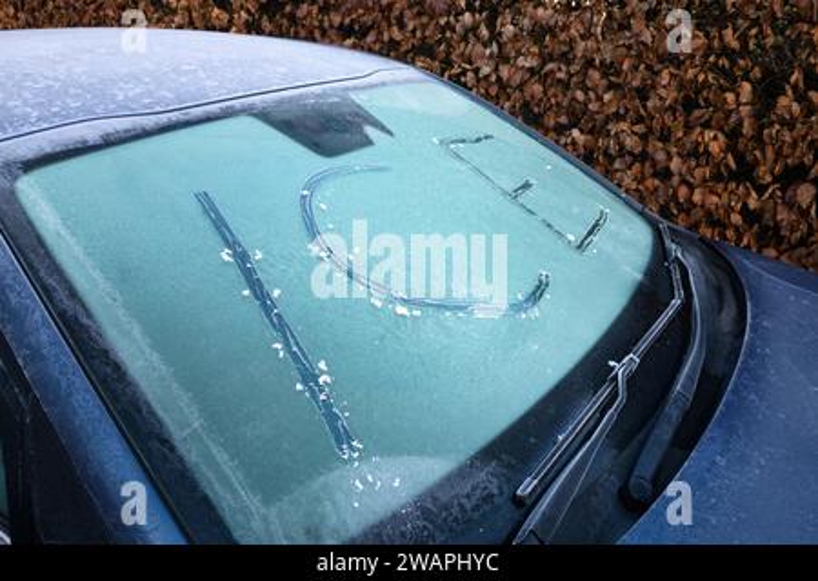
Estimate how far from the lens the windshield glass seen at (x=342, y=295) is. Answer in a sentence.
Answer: The range from the camera to the windshield glass seen at (x=342, y=295) is 2384 mm.
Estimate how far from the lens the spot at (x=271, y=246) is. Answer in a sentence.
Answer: The range from the camera to the spot at (x=271, y=246) is 2407 mm.
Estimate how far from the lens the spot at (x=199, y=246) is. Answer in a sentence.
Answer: The range from the camera to the spot at (x=199, y=246) is 2349 mm.
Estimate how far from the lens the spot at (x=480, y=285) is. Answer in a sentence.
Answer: The range from the camera to the spot at (x=480, y=285) is 2542 mm.
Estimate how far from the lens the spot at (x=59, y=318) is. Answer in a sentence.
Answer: The range from the camera to the spot at (x=59, y=318) is 2158 mm.
